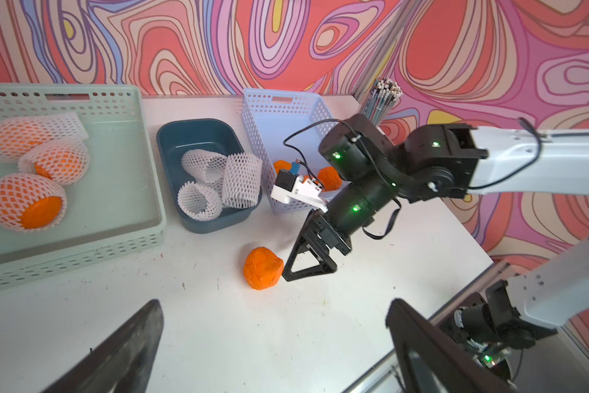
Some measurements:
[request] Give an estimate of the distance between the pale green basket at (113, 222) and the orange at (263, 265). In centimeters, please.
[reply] 27 cm
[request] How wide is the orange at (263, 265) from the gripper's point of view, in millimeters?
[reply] 64 mm
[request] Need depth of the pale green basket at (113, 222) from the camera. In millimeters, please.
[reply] 407 mm
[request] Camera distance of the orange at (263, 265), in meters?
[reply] 0.39 m
